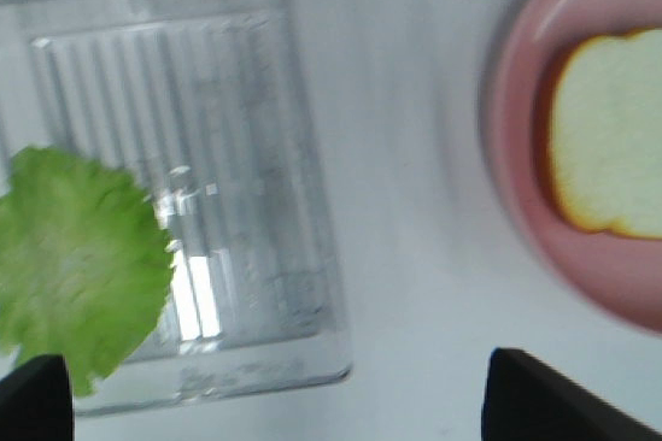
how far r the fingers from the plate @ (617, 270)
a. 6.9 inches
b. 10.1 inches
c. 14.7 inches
b
